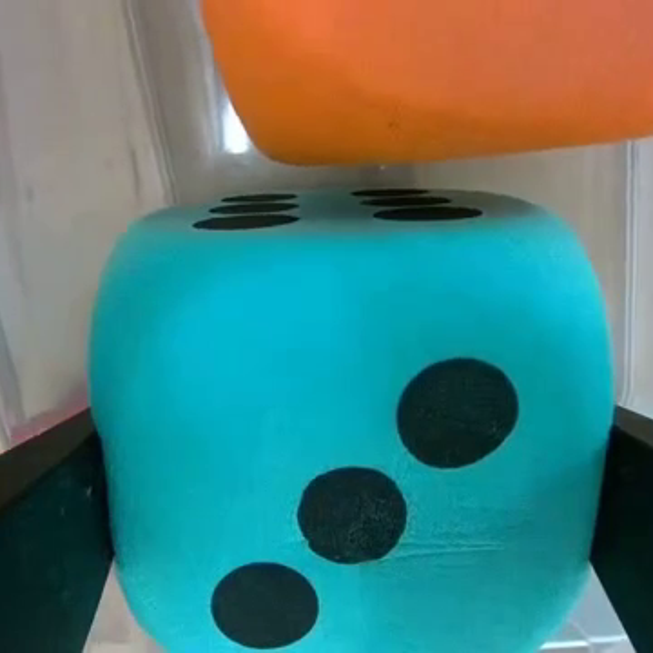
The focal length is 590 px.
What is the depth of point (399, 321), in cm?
7.3
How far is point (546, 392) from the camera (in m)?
0.076
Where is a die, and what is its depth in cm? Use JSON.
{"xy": [350, 356], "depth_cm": 7.4}
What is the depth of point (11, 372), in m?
0.185
